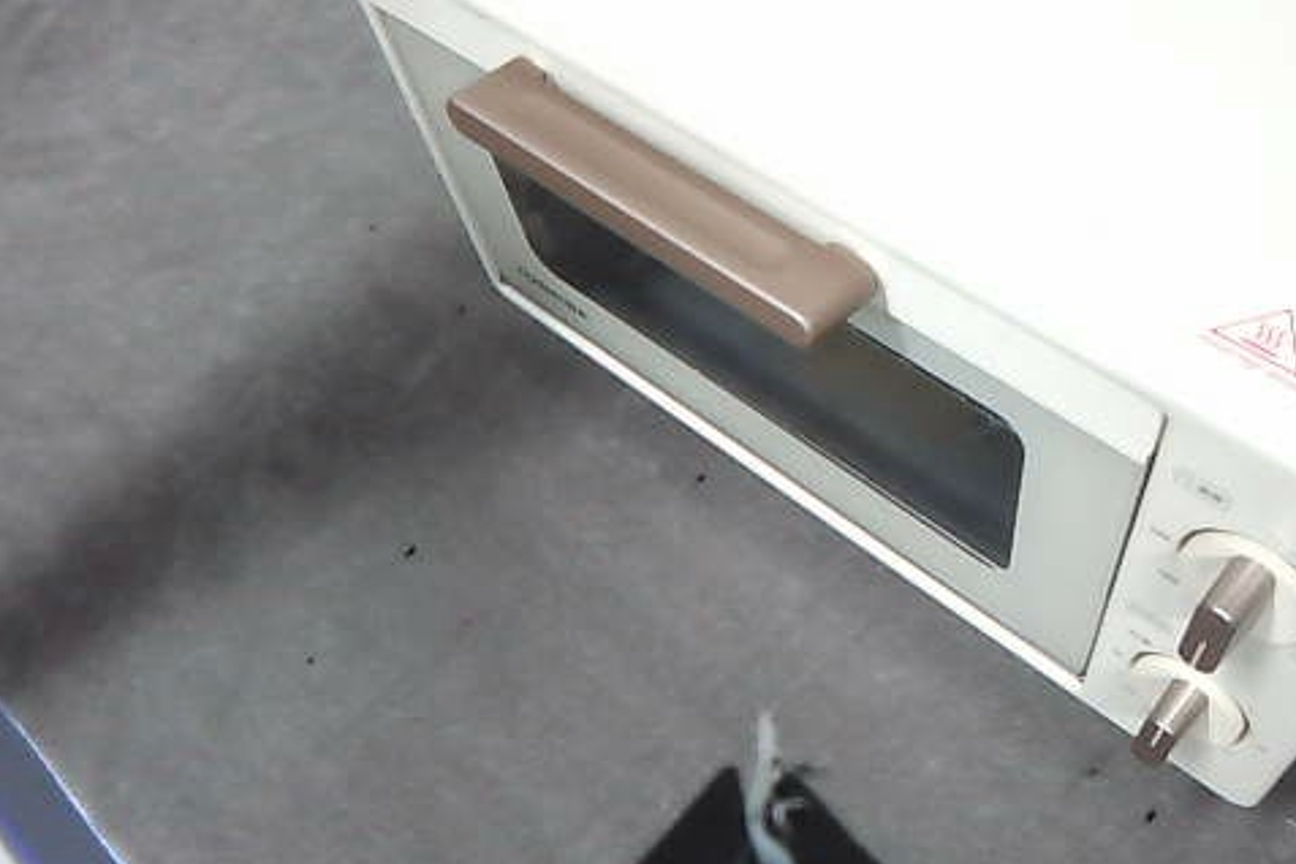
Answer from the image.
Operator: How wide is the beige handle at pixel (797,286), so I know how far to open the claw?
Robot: 2.5 cm
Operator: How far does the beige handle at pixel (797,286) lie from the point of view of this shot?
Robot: 29.8 cm
